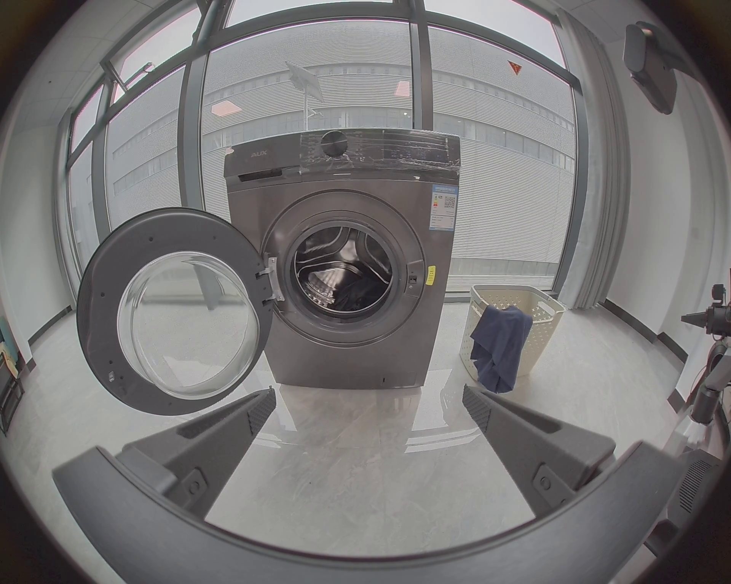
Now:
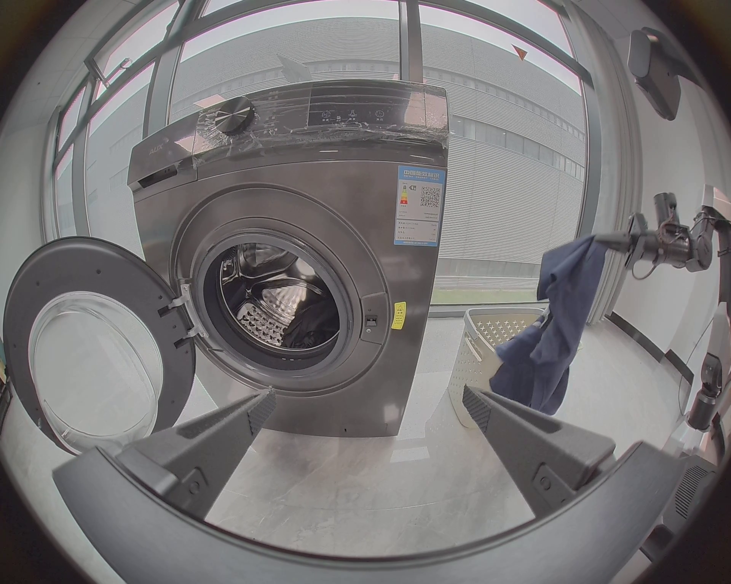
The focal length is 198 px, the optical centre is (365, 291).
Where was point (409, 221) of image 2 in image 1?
[438, 216]
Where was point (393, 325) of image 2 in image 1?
[427, 282]
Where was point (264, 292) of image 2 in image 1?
[312, 274]
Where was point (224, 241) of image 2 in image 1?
[317, 225]
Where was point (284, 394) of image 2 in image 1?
[337, 346]
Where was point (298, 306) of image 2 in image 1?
[340, 284]
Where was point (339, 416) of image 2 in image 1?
[381, 364]
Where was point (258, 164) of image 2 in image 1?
[350, 177]
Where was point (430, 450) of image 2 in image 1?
[450, 397]
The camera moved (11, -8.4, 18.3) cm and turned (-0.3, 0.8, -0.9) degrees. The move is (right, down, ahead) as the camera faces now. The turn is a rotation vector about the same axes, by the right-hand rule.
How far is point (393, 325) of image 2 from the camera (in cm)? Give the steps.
Match in image 1: (427, 282)
Lens distortion: small
Without the rotation = (427, 282) rotated by (0.3, -0.8, 0.9) degrees = (424, 282)
Parallax in y = 282 - 325 = -43 px
Pixels from centre = 282 - 291 = -9 px
Depth = (focal length * move down - pixels from centre * move ahead) / parallax = (198 * (-8.4) - (-9) * 18.3) / (-43) = (-1663.2 - (-164.7)) / (-43) = -1498.5 / (-43) = 34.8 cm
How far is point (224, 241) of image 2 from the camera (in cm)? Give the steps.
Match in image 1: (317, 225)
Lens distortion: too large to triangulate
Estimated depth: about 27.5 cm
